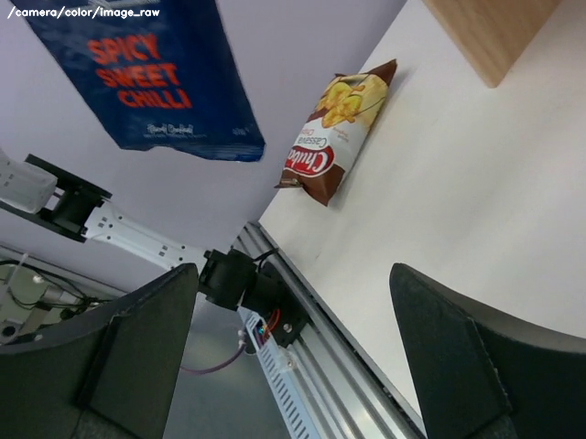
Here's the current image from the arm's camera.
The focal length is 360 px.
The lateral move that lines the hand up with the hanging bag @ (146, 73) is 8.8 centimeters to the left.
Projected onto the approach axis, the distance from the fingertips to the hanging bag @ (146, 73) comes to 12.6 centimeters.
